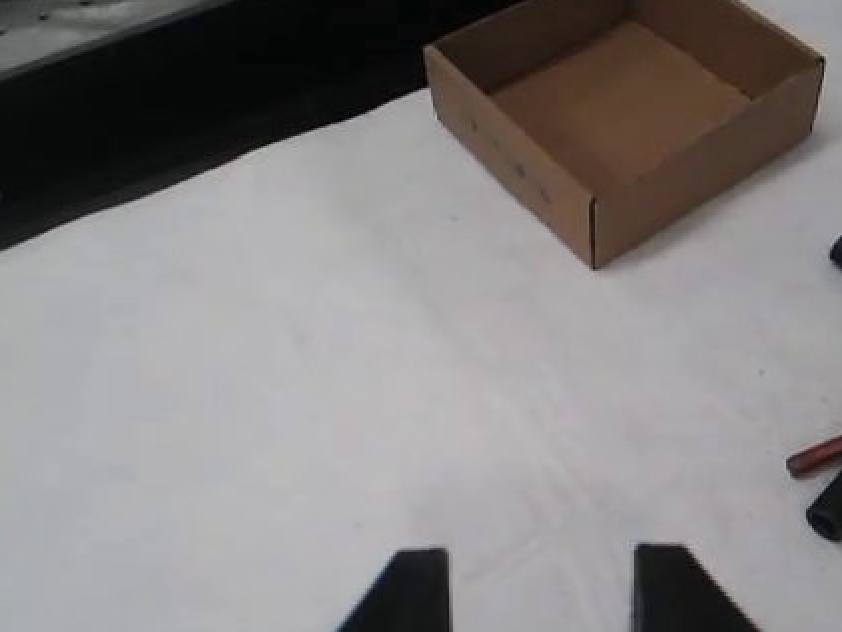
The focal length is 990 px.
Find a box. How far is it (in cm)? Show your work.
Location: (626, 93)
Edges: (492, 171), (749, 8)
Size in the image = sqrt((749 - 492)^2 + (171 - 8)^2) = 304 px
Physical size ≈ 16.1 cm
Distance = focal length * physical size / size in the image = 990 * 16.1 / 304 = 52.4 cm
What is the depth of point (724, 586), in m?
0.40
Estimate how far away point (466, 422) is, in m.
0.45
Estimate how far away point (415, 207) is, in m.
0.53
